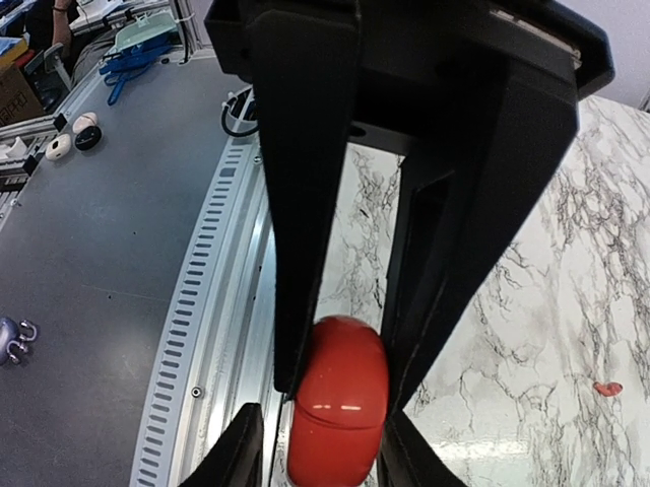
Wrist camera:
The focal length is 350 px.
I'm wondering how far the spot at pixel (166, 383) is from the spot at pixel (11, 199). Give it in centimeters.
Somewhere around 45.8 centimetres.
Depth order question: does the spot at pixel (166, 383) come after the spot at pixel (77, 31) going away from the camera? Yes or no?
No.
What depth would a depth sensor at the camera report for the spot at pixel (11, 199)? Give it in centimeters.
Its depth is about 43.7 centimetres.
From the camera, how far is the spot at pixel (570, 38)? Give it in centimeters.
I'd say 5.7 centimetres.
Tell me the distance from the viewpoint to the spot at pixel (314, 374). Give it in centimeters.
Somewhere near 6.9 centimetres.
